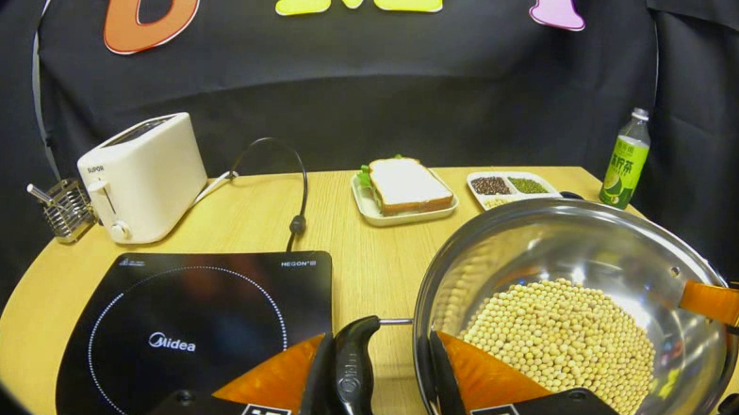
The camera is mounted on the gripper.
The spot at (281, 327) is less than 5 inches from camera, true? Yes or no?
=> no
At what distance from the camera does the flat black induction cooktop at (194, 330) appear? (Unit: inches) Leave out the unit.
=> 7.7
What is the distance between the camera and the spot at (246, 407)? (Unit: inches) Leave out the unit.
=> 2.6
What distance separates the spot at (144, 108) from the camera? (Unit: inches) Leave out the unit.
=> 20.5
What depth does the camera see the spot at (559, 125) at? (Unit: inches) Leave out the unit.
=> 25.0
